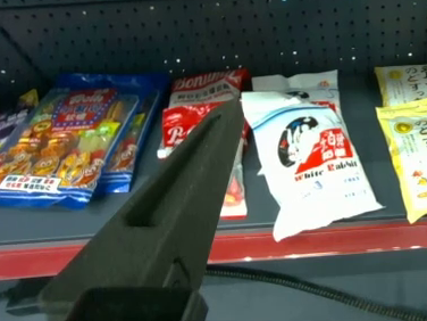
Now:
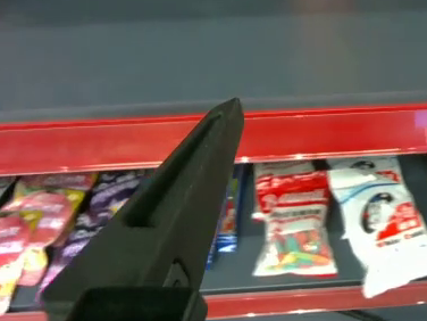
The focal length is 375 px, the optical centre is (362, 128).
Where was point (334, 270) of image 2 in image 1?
[244, 211]
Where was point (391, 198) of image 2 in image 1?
[315, 123]
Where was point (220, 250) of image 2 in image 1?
[114, 191]
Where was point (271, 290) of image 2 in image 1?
hidden
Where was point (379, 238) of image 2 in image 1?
[299, 171]
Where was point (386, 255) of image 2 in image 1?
[306, 191]
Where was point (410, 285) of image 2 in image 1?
[338, 227]
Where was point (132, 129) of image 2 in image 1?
out of view
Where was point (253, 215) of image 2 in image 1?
[158, 153]
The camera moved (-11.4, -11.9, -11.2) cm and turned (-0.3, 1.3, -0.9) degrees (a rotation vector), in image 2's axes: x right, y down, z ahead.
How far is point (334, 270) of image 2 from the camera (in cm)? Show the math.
Match in image 1: (244, 211)
Lens distortion: small
Corrected for the turn = (244, 211) rotated by (0.3, -1.3, 0.9) degrees = (233, 208)
Shift in x = 233 - 334 = -101 px
Pixels from centre = 233 - 362 = -129 px
Depth = (focal length · move right - pixels from centre · move ahead) / shift = (375 · (-11.4) - (-129) · (-11.2)) / (-101) = (-4275 - 1444.8) / (-101) = -5719.8 / (-101) = 56.6 cm
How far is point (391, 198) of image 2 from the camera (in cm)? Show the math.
Match in image 1: (315, 123)
Lens distortion: small
Corrected for the turn = (315, 123) rotated by (0.3, -1.3, 0.9) degrees = (306, 120)
Shift in x = 306 - 391 = -85 px
Pixels from centre = 306 - 362 = -56 px
Depth = (focal length · move right - pixels from centre · move ahead) / shift = (375 · (-11.4) - (-56) · (-11.2)) / (-85) = (-4275 - 627.2) / (-85) = -4902.2 / (-85) = 57.7 cm
